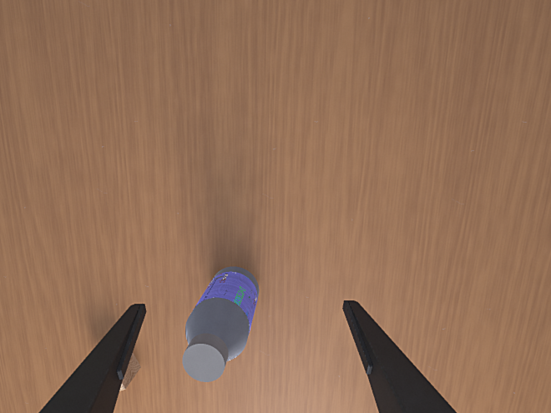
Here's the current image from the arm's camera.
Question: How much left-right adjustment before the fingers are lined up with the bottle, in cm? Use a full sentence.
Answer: The lateral shift required before the jaws line up with the bottle is 1.9 centimeters left.

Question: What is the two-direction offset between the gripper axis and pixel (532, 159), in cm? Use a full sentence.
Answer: To face pixel (532, 159) head-on, the hand should translate 24.5 centimeters right and 1.6 centimeters up.

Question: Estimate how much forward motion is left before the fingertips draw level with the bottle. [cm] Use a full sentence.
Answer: In the pointing direction, the distance still to close between the jaws and the bottle is 6.3 centimeters.

